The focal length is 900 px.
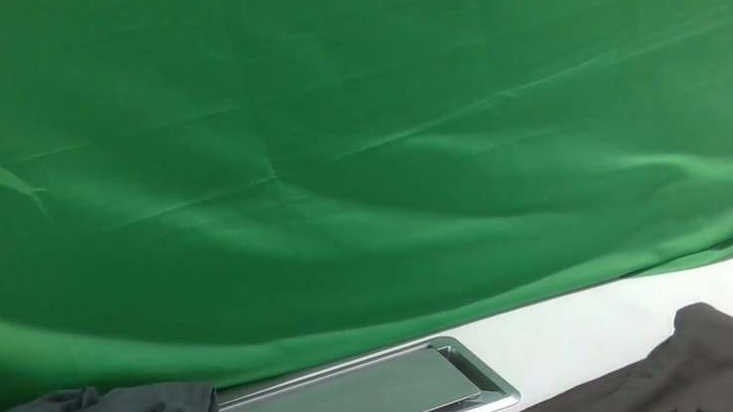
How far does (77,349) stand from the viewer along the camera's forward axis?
0.623 m

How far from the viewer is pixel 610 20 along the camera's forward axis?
2.388 feet

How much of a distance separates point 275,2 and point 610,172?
320 mm

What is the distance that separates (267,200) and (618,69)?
0.307 metres

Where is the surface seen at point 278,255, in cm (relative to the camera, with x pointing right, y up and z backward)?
(-6.5, -3.7, -66.7)

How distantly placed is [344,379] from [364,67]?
0.233 m

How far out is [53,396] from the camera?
0.605 m

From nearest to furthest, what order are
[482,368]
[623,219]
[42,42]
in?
1. [42,42]
2. [482,368]
3. [623,219]

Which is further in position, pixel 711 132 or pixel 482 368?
pixel 711 132

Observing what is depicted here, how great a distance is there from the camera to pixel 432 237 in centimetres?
71.4

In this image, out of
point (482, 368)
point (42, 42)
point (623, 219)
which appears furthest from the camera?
point (623, 219)

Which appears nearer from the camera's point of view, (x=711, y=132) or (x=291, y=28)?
(x=291, y=28)

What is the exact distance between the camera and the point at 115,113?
0.601 metres

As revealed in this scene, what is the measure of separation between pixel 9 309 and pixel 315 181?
23.2 cm

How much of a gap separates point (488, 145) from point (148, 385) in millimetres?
317

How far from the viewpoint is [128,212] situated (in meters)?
0.619

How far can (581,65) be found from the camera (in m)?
0.729

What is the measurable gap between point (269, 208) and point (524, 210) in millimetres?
216

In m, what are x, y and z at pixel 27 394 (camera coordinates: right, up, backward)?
(-0.236, -0.131, -0.615)

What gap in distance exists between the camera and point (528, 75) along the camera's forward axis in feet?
2.339

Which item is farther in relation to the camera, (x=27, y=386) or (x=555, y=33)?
(x=555, y=33)

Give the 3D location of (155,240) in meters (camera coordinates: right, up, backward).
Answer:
(-0.149, -0.025, -0.629)

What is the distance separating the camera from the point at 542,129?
2.392 ft
